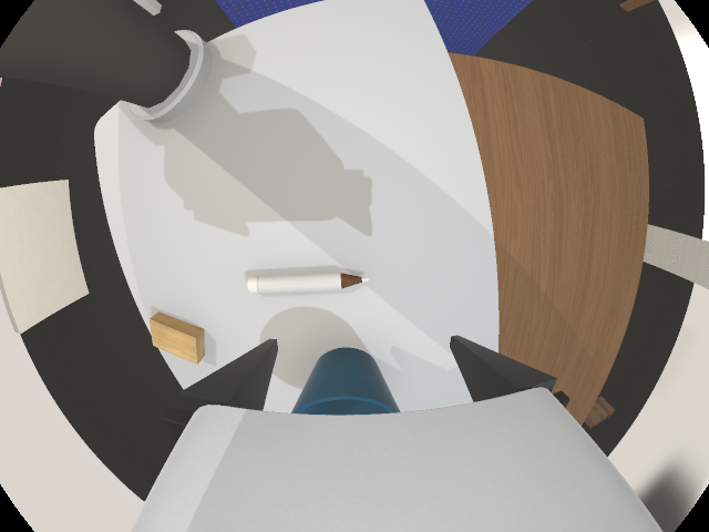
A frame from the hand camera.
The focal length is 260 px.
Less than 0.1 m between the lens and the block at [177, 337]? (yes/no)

No.

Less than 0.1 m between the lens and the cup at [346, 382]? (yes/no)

No.

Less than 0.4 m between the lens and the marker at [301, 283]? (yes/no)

Yes.

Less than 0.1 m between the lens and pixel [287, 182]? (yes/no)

No.

